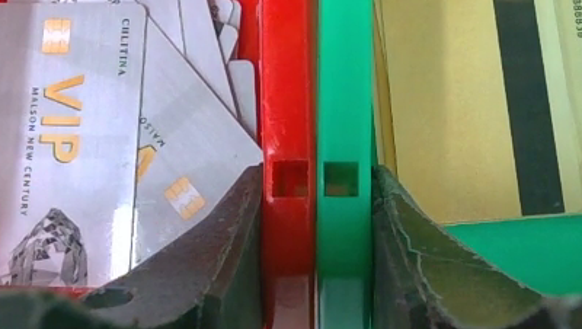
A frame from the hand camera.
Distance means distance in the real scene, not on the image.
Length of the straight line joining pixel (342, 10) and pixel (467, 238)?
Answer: ~0.095 m
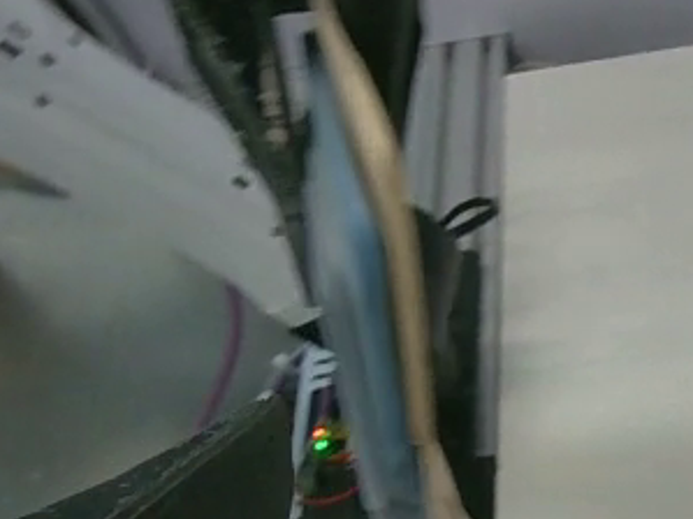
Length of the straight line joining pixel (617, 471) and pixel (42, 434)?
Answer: ~0.386 m
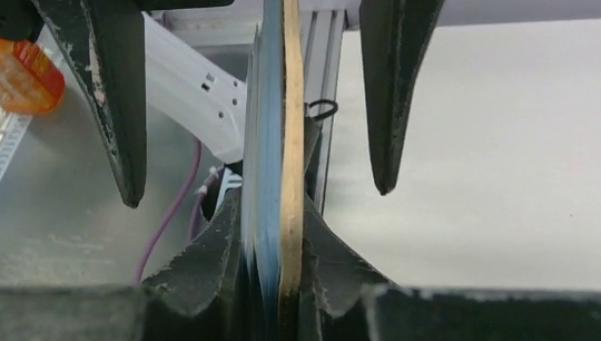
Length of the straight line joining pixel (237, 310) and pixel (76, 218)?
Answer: ~0.593 m
